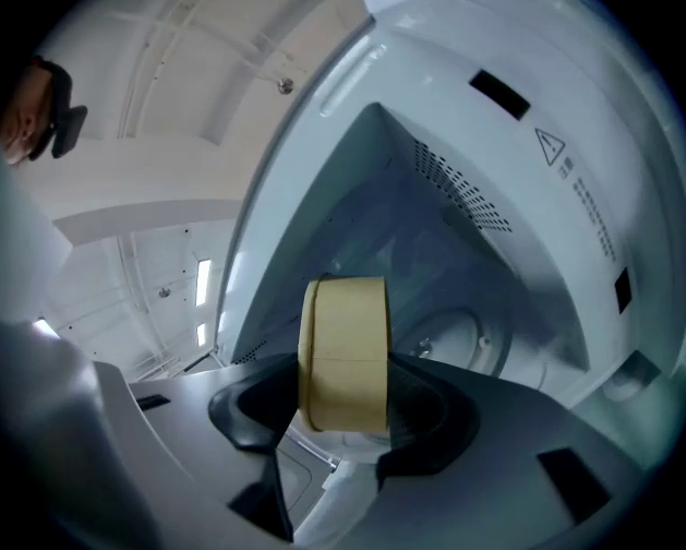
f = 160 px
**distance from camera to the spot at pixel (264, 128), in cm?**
About 206.1 cm

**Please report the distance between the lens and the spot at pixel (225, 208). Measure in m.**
About 1.182 m

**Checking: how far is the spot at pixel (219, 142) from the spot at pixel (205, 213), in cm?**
About 156.1 cm

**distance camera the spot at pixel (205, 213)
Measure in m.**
About 1.050 m

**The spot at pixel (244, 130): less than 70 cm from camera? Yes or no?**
No

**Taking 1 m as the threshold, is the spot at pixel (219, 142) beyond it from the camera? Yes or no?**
Yes

